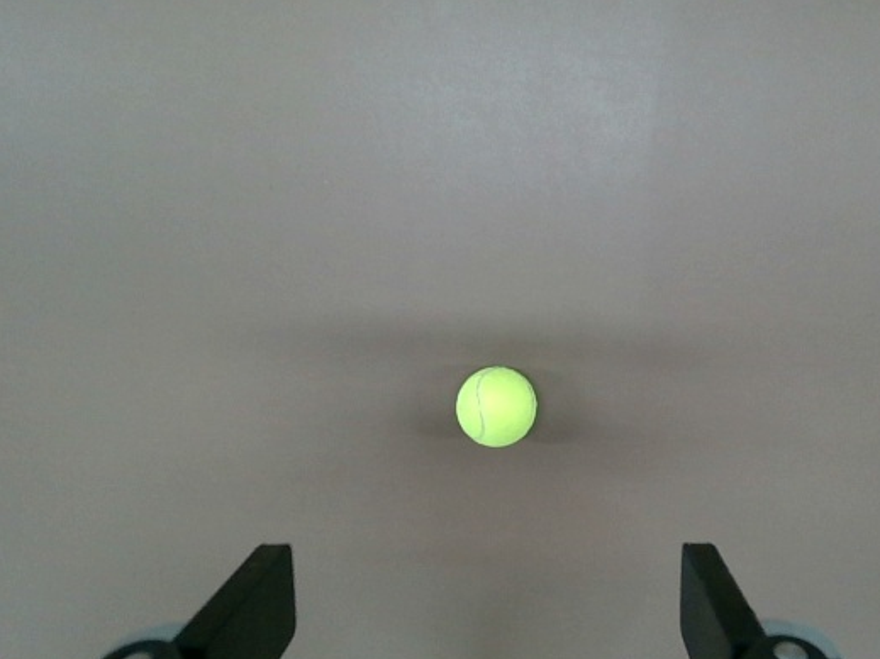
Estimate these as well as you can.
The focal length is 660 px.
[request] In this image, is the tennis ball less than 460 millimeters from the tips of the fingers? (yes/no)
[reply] yes
